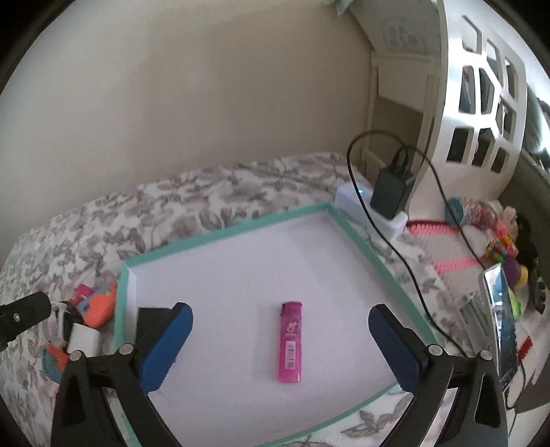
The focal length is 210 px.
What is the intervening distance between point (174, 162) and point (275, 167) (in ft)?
0.826

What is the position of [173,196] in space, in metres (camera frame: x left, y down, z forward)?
(0.204, -0.088, 0.368)

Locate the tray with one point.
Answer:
(220, 229)

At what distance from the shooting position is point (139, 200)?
0.370m

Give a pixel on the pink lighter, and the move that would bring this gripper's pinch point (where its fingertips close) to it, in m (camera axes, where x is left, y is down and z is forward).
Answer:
(291, 341), offset (-0.011, 0.052, 0.046)

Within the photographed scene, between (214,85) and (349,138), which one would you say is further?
(349,138)

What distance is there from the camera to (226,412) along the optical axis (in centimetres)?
13.7

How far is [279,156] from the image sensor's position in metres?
0.495

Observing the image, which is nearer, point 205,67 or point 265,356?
point 265,356

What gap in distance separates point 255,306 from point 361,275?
127 mm

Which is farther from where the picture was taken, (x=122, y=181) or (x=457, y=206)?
(x=122, y=181)

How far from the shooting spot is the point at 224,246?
0.265 meters

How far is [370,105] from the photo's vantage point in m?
0.414

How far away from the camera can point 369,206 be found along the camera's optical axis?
0.284 m

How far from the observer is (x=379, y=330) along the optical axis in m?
0.088

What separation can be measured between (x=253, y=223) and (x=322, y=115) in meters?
0.361

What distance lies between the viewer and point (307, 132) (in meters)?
0.467

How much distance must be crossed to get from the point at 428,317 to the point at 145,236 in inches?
15.85

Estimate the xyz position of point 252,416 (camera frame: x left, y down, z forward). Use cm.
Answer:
(2.3, 15.0, 13.6)
